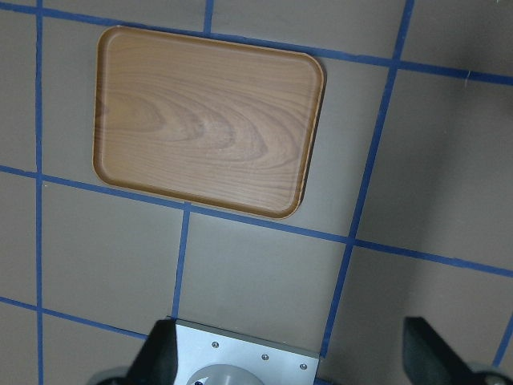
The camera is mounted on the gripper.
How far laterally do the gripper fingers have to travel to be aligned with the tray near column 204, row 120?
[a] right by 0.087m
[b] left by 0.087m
[b]
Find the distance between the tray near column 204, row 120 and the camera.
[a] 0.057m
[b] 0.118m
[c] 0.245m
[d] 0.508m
[d]
